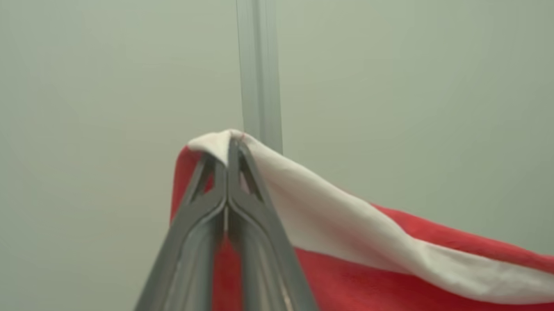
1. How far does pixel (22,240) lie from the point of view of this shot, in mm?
389
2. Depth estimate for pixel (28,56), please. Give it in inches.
14.9
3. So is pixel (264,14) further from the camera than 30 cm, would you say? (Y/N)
Y
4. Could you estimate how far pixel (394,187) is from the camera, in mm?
726
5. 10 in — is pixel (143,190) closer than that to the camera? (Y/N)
N
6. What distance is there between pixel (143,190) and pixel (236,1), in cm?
33.4
